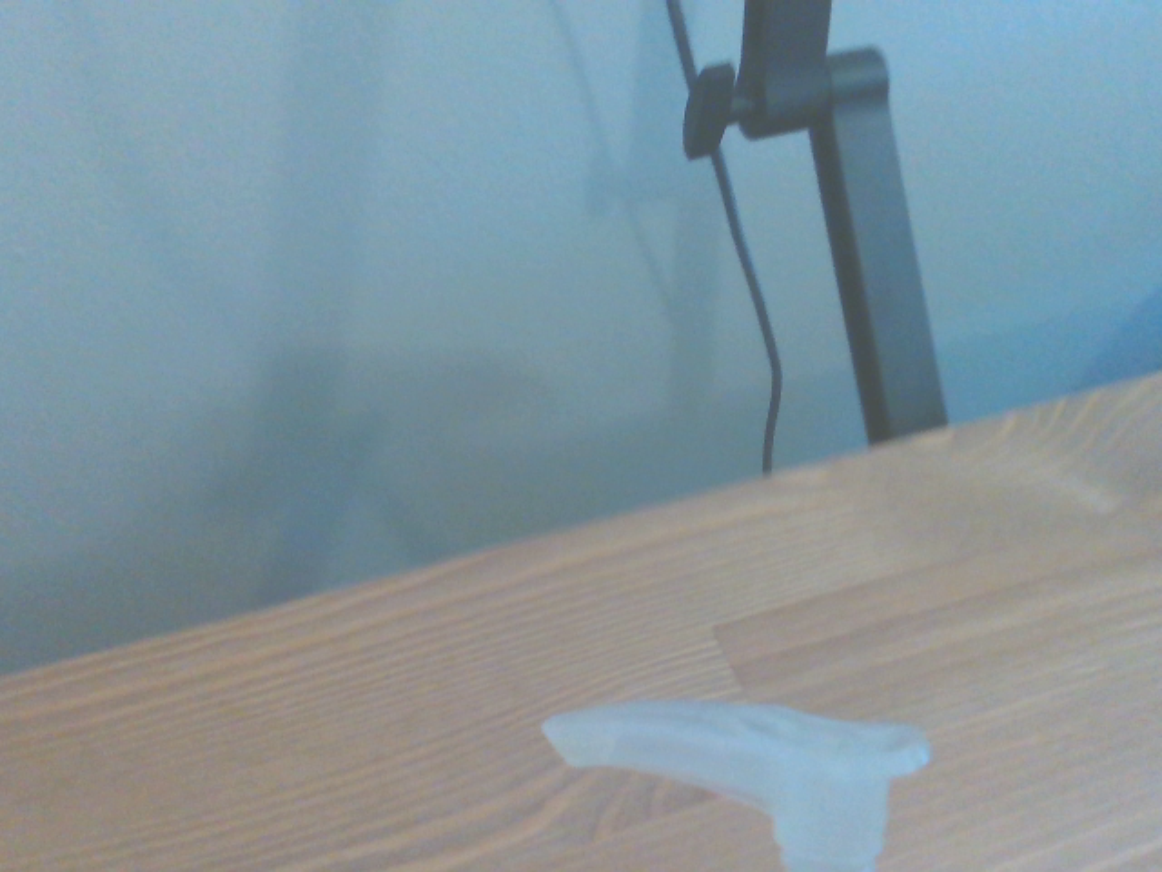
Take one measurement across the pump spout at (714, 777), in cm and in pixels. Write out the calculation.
Actual size ~ 8.2 cm
Opposite edges: (559, 754), (886, 804)
Size in the image = sqrt((886 - 559)**2 + (804 - 754)**2) = 331 px
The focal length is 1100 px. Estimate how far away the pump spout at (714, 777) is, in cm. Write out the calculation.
Depth = focal length * actual size / size in the image = 1100 * 8.2 / 331 = 27.3 cm
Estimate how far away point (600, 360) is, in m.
0.718
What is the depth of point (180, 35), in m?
0.489
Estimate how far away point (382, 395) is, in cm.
67.5
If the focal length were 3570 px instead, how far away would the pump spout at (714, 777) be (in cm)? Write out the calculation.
Depth = focal length * actual size / size in the image = 3570 * 8.2 / 331 = 88.4 cm
